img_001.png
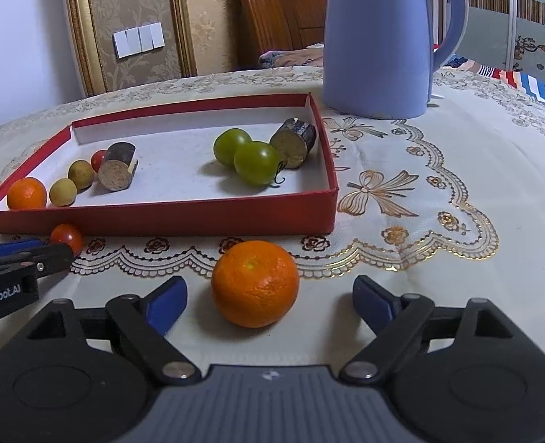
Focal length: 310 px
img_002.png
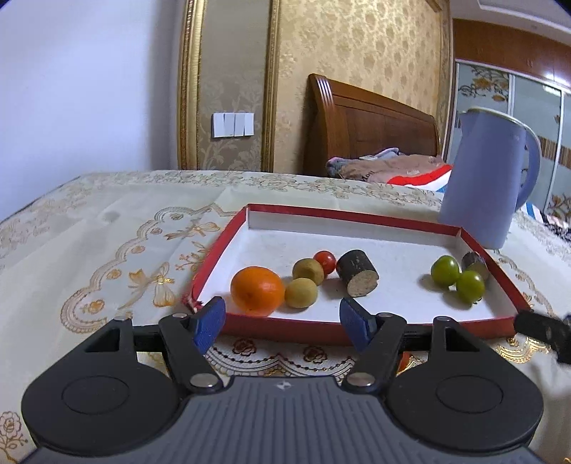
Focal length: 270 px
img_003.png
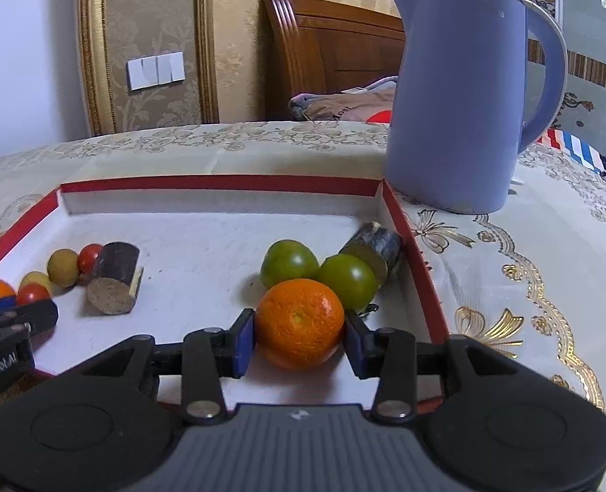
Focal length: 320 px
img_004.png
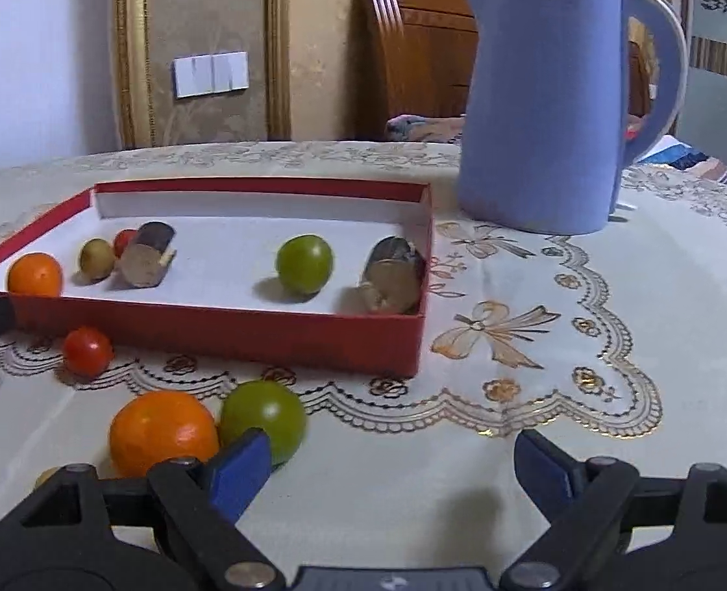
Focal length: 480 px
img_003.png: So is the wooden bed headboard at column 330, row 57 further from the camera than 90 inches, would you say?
No
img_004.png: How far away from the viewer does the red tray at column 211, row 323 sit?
8.8 inches
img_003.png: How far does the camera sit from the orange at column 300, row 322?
4.9 inches
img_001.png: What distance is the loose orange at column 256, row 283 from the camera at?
5.3 inches
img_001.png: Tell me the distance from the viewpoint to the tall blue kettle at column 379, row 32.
11.8 inches
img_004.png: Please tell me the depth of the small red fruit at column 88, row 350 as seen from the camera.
8.6 inches
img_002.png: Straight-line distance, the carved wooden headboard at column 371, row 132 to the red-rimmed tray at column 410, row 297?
55.4 inches
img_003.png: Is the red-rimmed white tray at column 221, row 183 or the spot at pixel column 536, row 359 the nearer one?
The spot at pixel column 536, row 359
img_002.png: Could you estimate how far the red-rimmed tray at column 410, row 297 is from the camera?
9.7 inches
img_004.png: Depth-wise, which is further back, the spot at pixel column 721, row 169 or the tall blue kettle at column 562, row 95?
The spot at pixel column 721, row 169
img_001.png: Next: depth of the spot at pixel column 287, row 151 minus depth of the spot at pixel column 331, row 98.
-5.1 inches
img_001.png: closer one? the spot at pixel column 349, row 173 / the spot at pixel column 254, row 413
The spot at pixel column 254, row 413
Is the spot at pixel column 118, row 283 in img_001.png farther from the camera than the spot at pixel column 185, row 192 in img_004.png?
No
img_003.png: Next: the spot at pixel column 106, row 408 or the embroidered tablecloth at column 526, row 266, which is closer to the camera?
The spot at pixel column 106, row 408
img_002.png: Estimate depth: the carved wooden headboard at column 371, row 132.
55.9 inches
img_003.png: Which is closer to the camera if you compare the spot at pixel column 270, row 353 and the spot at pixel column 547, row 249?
The spot at pixel column 270, row 353
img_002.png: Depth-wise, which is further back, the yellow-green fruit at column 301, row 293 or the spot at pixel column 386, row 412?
The yellow-green fruit at column 301, row 293
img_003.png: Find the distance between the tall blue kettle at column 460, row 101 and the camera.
9.8 inches
